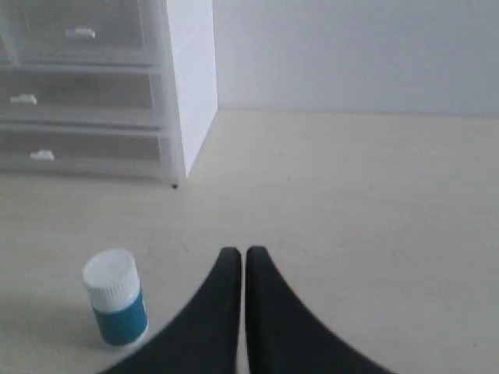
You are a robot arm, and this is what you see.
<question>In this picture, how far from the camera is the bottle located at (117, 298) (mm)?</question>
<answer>About 273 mm.</answer>
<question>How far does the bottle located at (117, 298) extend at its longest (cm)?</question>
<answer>7.7 cm.</answer>
